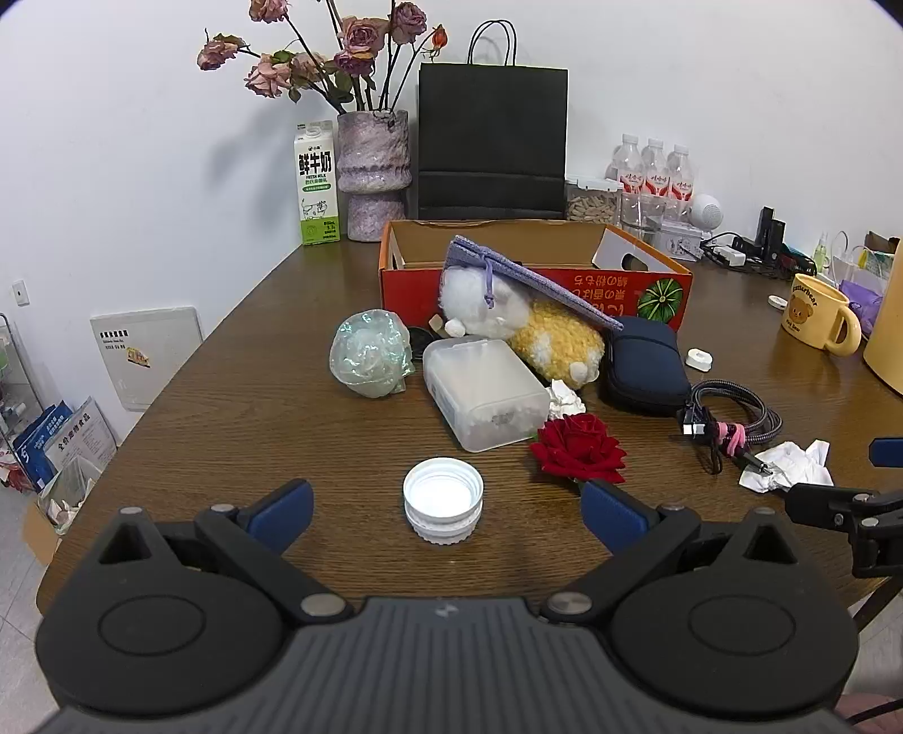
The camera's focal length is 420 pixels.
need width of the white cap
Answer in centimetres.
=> 4 cm.
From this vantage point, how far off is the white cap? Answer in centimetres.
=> 21 cm.
